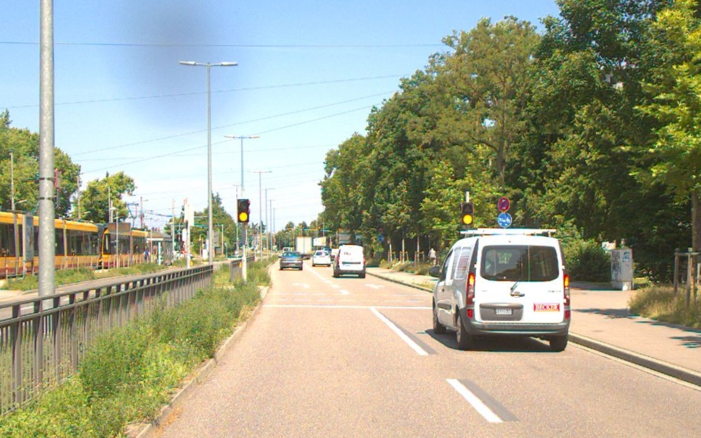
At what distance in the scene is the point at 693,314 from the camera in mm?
19538

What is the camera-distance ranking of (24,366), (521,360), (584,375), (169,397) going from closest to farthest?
(24,366) < (169,397) < (584,375) < (521,360)

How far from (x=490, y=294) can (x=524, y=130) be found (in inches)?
1918

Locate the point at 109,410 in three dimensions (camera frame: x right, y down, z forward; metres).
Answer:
(-1.84, 1.39, 7.60)

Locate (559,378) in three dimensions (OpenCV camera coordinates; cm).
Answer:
(256, 187, 1220)

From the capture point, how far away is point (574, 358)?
576 inches

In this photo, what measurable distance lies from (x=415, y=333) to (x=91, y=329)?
8.74m

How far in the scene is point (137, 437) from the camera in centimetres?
761

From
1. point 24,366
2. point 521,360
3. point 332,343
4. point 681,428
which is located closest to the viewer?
point 24,366

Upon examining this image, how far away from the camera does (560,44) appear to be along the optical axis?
118 ft

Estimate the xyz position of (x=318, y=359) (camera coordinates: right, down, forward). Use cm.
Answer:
(-45, 190, 1408)

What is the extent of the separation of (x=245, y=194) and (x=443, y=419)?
24439mm

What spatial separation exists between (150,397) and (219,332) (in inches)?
277

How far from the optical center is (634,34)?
34909 millimetres

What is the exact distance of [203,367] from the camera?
1225cm

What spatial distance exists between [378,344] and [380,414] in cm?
715

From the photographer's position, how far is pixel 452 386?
1125 cm

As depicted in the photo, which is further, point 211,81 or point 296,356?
point 211,81

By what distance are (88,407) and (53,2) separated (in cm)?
469

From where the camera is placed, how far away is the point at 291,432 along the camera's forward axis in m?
8.38

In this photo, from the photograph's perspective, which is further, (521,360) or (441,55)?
(441,55)

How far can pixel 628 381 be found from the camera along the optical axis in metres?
12.0
